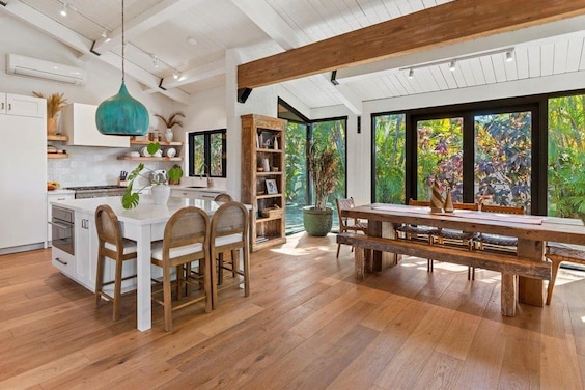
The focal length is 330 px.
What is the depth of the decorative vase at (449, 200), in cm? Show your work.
Edges: (448, 188), (448, 213)
True span ≈ 27.5 cm
Span in the image = 213 - 188 = 25 px
Depth = focal length × true span / span in the image = 330 × 27.5 / 25 = 363.0 cm
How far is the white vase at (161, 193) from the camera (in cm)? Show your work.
Edges: (160, 184), (160, 205)
True span ≈ 21.7 cm
Span in the image = 205 - 184 = 21 px
Depth = focal length × true span / span in the image = 330 × 21.7 / 21 = 341.0 cm
